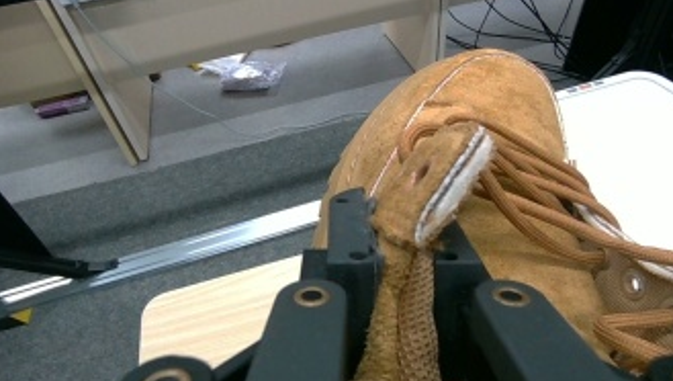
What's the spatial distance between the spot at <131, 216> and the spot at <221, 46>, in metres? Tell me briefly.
My estimate is 0.66 metres.
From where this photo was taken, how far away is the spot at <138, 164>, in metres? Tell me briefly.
It's 1.73 metres away.
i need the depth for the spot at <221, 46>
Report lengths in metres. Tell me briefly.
Somewhere near 1.53 metres.
